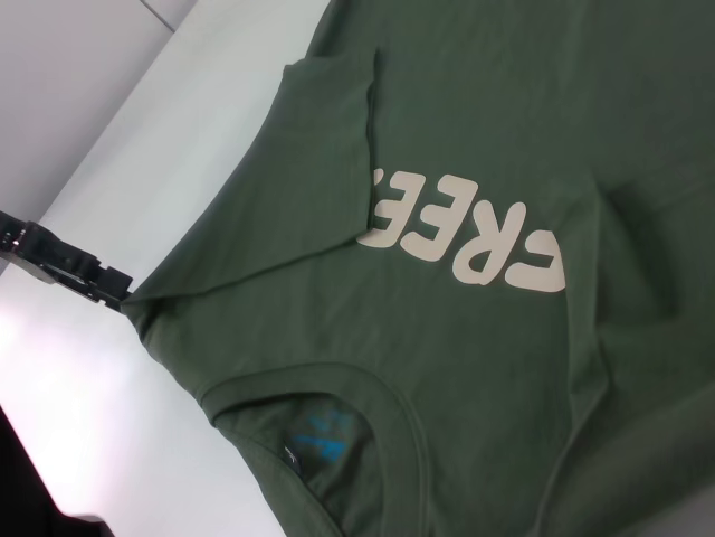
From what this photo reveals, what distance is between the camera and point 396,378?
365 millimetres

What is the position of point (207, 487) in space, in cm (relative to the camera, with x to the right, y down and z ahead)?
(-9.7, 13.3, 42.1)

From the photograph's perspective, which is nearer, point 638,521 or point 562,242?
point 638,521

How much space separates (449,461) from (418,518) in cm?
2.9

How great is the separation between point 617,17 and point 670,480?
0.269 meters

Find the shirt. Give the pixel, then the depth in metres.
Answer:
[503, 370], 0.327 metres

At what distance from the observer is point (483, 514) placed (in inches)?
11.66

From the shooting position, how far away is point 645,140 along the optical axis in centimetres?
34.3

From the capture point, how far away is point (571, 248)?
0.334 m

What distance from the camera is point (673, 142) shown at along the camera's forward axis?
0.333 metres

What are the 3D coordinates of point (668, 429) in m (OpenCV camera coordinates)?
(0.118, 0.061, 0.264)

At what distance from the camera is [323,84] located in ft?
1.801

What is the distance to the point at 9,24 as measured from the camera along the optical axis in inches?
29.14

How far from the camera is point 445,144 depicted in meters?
0.431

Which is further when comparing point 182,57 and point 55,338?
point 182,57

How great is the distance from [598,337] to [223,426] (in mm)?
221

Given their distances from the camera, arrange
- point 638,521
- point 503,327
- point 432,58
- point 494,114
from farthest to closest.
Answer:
point 432,58, point 494,114, point 503,327, point 638,521

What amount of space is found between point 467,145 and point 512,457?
7.79 inches
